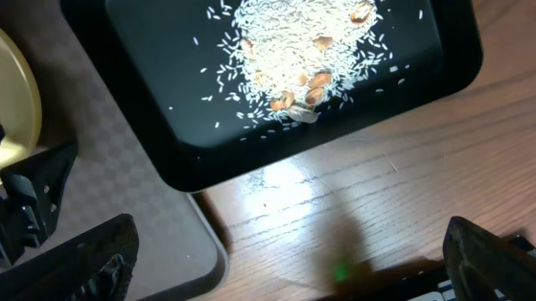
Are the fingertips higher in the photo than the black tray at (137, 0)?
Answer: No.
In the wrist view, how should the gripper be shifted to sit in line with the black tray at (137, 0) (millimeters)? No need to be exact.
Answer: Left 123 millimetres; up 62 millimetres.
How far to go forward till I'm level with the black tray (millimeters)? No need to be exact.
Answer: 200 millimetres.
